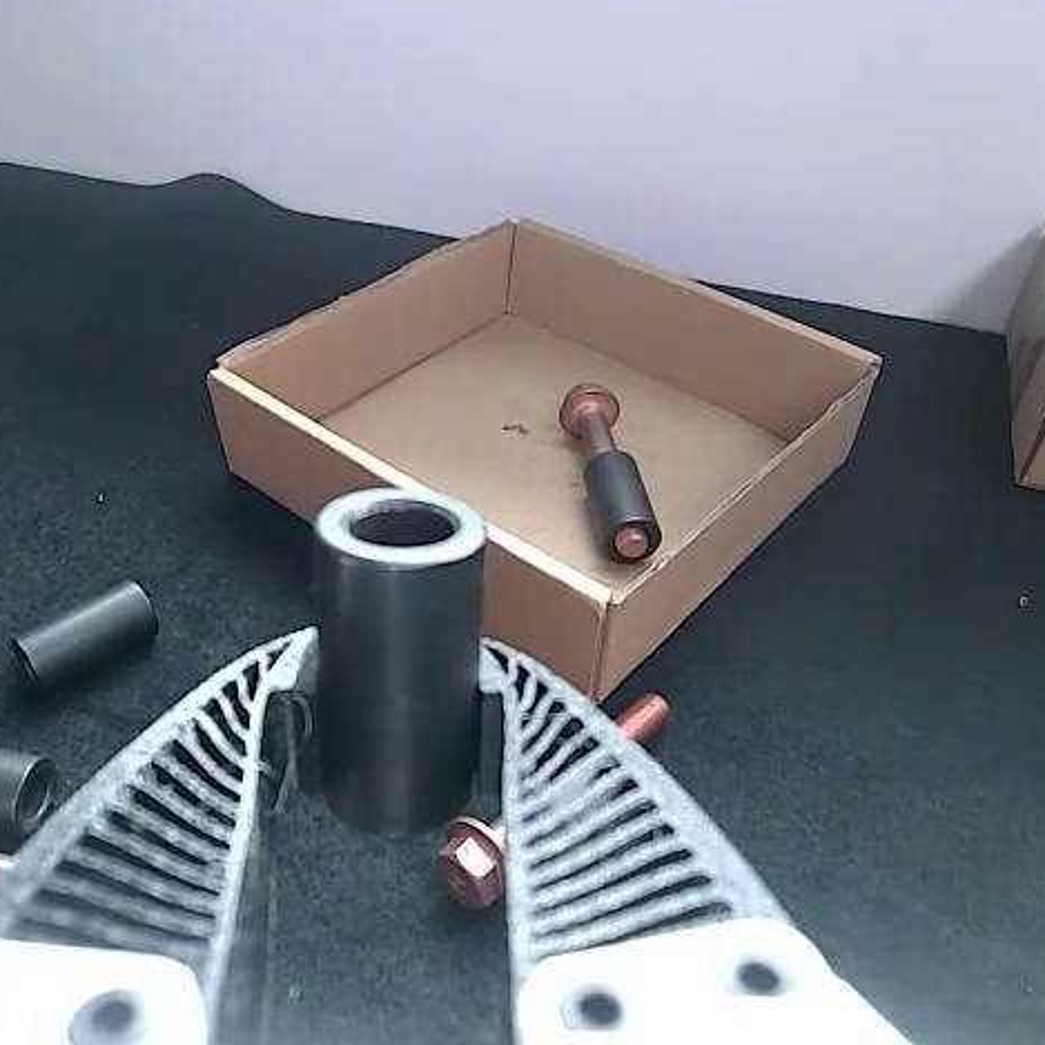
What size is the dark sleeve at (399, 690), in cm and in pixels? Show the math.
Physical size ≈ 4.2 cm
Opposite edges: (399, 493), (399, 832)
Size in pixels = 832 − 493 = 339 px
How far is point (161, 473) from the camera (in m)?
0.344
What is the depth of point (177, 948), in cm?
8.2
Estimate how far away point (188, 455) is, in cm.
35.2
